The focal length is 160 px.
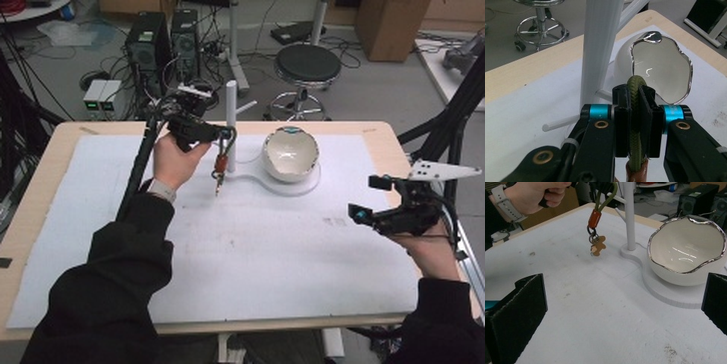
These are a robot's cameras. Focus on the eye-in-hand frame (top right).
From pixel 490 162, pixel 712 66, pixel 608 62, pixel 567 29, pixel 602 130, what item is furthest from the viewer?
pixel 567 29

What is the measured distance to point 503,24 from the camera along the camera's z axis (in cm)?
137.6

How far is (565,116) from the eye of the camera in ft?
0.912

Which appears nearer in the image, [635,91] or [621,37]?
[635,91]

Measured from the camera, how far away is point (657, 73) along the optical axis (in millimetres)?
305

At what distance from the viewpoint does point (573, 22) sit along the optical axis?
5.018 feet

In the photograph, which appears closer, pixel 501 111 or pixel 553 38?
pixel 501 111

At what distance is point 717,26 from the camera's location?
1.598 metres

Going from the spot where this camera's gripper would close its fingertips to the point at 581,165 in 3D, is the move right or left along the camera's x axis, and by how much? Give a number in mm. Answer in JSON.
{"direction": "left", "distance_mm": 24}

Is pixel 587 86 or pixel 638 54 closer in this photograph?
pixel 587 86

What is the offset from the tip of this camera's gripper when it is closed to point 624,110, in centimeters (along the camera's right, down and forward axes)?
(-0.8, 0.2, -3.6)

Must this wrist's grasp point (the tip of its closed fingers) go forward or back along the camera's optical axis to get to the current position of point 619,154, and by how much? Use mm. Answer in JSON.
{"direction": "back", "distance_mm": 31}

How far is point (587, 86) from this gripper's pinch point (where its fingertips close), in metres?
0.044

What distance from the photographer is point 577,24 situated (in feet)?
4.980

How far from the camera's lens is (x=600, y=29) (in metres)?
0.095

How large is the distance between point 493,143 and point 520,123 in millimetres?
42

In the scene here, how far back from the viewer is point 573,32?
4.733 feet

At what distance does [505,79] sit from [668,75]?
0.301 meters

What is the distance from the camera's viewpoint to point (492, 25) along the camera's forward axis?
1342mm

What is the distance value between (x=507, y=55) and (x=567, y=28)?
1.727ft

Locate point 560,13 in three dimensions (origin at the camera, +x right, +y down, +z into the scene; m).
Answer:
(-0.428, -0.723, 1.571)

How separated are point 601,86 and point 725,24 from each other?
1928 mm

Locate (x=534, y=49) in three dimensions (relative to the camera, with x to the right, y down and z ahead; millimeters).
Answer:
(-528, -306, 1253)

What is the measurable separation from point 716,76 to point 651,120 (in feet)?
1.390

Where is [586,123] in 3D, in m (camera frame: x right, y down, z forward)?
(-0.009, 0.015, 0.079)

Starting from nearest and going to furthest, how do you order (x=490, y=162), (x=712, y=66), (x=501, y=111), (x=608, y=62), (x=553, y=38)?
(x=608, y=62)
(x=490, y=162)
(x=501, y=111)
(x=712, y=66)
(x=553, y=38)

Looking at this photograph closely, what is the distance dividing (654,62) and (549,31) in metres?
1.190
